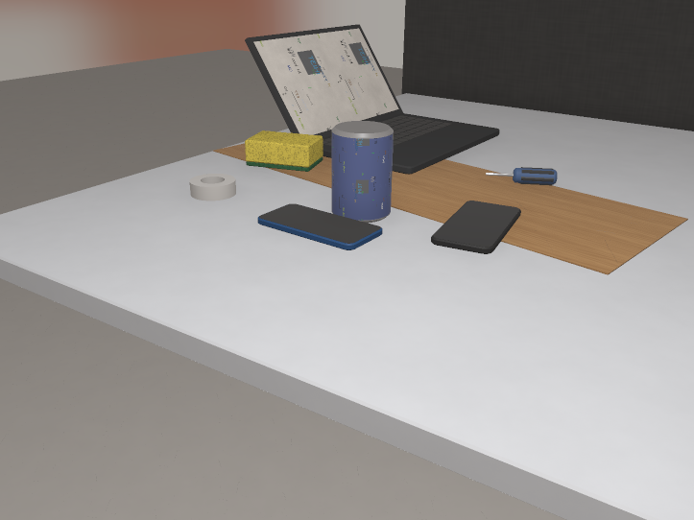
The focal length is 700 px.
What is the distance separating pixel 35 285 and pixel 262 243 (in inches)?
9.40

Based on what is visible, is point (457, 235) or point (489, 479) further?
point (457, 235)

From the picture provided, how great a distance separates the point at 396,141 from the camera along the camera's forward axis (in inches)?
45.31

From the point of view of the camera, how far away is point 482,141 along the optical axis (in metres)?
1.20

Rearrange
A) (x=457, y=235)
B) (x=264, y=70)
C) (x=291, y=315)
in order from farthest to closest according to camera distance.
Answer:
1. (x=264, y=70)
2. (x=457, y=235)
3. (x=291, y=315)

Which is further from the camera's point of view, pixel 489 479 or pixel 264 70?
pixel 264 70

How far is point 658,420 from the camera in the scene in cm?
49.1

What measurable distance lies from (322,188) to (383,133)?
182 millimetres

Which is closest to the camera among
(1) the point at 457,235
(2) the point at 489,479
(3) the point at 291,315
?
(2) the point at 489,479

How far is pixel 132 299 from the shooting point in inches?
25.81

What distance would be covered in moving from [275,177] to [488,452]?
0.64 metres

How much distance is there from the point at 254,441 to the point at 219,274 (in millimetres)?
786

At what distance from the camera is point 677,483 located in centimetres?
43.3

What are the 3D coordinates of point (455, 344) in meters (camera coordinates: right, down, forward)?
(0.091, 0.071, 0.585)

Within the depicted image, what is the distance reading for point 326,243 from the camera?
0.78 metres

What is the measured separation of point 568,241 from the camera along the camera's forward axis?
794 mm

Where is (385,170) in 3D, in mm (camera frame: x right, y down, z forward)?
(46, -107, 826)

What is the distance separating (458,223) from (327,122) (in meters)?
0.45

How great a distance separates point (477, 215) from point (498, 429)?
0.41m

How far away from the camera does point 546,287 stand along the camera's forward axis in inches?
27.04

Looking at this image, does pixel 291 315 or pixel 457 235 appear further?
pixel 457 235

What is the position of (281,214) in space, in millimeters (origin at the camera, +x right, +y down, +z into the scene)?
(-79, -55, 846)

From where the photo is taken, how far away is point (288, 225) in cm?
81.1
